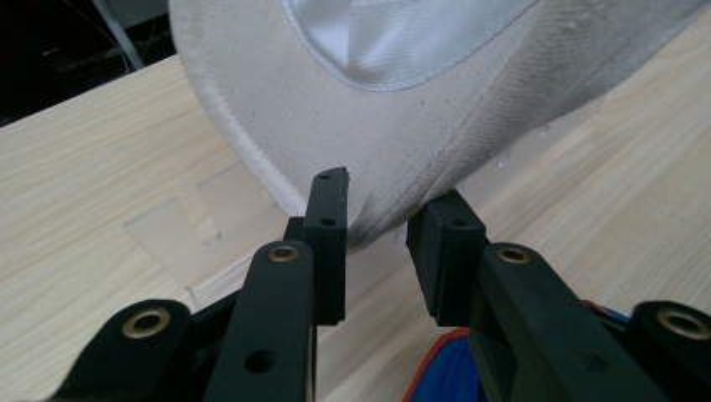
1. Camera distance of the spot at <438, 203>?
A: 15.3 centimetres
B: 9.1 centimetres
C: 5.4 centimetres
B: 9.1 centimetres
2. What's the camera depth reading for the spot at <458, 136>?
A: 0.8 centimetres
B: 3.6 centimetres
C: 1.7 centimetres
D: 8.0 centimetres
D: 8.0 centimetres
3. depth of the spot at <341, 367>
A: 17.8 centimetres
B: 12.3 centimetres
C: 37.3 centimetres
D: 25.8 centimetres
A: 17.8 centimetres
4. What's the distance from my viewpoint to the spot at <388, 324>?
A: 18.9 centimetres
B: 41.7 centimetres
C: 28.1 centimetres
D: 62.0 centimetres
A: 18.9 centimetres
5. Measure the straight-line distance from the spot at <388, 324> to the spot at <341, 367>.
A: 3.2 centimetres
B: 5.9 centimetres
A: 3.2 centimetres
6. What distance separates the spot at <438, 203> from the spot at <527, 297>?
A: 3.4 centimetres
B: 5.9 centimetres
A: 3.4 centimetres
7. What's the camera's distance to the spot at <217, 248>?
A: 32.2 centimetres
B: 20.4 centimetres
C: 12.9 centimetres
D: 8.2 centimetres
B: 20.4 centimetres
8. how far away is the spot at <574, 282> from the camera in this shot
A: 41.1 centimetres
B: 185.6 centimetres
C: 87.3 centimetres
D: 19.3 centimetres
D: 19.3 centimetres
